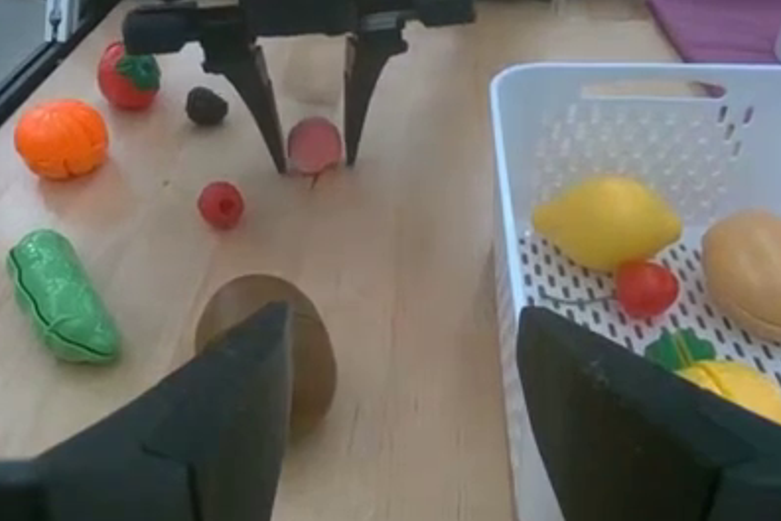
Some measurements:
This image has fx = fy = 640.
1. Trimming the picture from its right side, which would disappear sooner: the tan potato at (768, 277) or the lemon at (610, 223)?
the tan potato
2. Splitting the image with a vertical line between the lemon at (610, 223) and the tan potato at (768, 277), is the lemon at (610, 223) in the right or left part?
left
